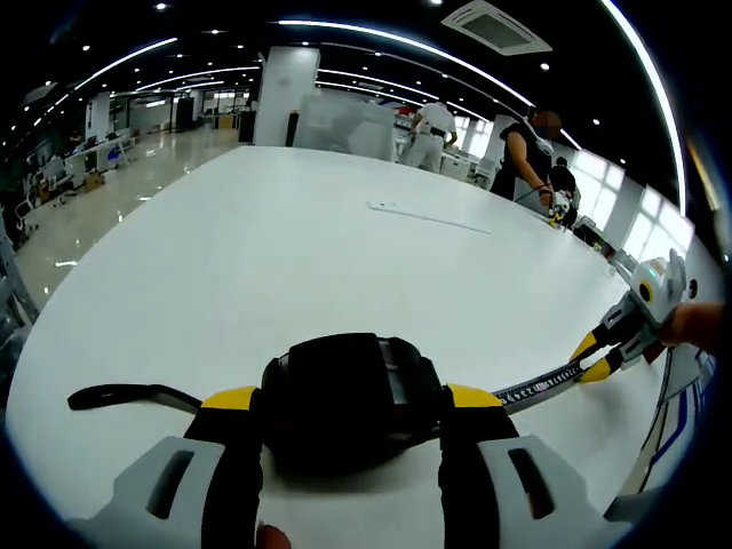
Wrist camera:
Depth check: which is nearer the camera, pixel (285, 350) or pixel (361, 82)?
It looks like pixel (285, 350) is nearer.
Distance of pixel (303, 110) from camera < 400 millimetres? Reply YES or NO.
NO.
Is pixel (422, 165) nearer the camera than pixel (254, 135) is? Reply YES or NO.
YES.
